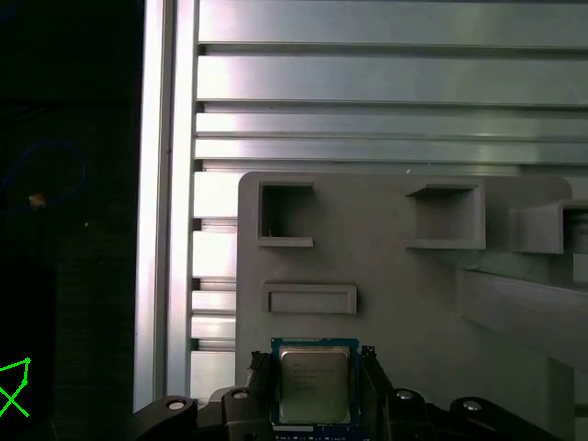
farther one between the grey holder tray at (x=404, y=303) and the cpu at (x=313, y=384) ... the grey holder tray
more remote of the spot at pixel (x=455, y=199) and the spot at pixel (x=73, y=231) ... the spot at pixel (x=73, y=231)
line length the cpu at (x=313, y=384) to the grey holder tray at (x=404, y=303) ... 0.112 metres
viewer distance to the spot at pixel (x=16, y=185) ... 1.121 metres
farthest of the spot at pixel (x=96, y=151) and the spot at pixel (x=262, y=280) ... the spot at pixel (x=96, y=151)
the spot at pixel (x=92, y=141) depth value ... 1.123 metres
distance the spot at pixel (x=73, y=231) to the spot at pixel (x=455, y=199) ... 1.188 metres
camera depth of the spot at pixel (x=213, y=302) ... 0.243 metres
